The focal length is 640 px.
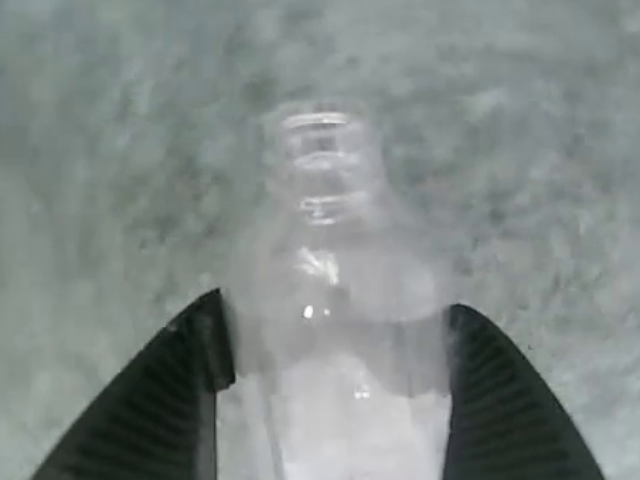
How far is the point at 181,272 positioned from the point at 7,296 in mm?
33

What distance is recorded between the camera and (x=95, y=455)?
0.09 m

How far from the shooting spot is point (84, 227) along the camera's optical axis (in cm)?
12.6

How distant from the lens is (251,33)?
0.369ft

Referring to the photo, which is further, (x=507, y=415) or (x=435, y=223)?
(x=435, y=223)

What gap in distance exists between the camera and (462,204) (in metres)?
0.13

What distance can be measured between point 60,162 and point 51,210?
0.033 ft

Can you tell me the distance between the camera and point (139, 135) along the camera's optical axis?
0.12 metres

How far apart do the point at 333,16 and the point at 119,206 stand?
5.4cm

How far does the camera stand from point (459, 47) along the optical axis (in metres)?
0.12

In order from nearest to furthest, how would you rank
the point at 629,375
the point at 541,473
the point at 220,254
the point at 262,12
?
the point at 541,473 < the point at 262,12 < the point at 220,254 < the point at 629,375

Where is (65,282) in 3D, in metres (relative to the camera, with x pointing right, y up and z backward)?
(-0.050, -0.008, -0.131)

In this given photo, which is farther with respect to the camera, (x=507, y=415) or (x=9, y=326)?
(x=9, y=326)

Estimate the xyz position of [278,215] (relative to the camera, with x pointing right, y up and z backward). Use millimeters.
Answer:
(-8, 5, -127)

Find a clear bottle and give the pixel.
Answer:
[319,193]

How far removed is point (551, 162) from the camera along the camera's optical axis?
132 millimetres

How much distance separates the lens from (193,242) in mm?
131
